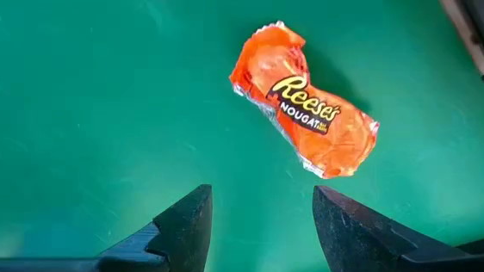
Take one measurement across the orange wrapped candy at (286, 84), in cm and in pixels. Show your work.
Real span ≈ 7.6 cm
Opposite edges: (246, 40), (360, 165)
Span in pixels = √((360 − 246)² + (165 − 40)²) = 169 px
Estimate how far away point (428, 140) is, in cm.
14.3
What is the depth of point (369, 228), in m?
0.07
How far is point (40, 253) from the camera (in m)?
0.29
